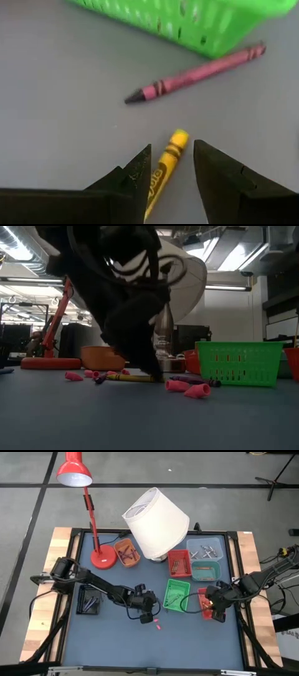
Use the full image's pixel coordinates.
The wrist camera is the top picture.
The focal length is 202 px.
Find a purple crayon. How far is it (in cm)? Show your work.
Position in the image: (197, 73)
Edges: (124, 101), (265, 48)
Size in pixels = sqrt((265 - 124)^2 + (101 - 48)^2) = 151 px
True size: about 9.2 cm
Depth = focal length * true size / size in pixels = 202 * 9.2 / 151 = 12.3 cm
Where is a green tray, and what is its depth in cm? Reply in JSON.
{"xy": [197, 22], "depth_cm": 9.9}
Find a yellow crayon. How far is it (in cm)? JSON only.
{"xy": [165, 168], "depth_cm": 10.5}
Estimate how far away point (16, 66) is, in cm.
13.6
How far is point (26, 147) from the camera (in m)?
0.12
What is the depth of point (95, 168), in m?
0.12
